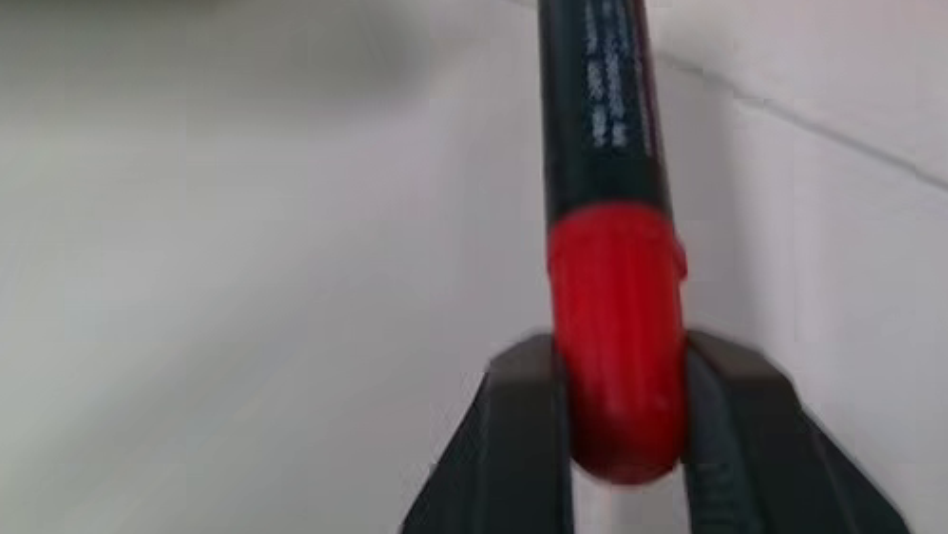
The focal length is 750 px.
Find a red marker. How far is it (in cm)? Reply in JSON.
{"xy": [616, 259], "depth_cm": 9.5}
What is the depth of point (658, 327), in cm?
9.1
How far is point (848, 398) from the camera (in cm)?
13.8
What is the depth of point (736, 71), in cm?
21.0
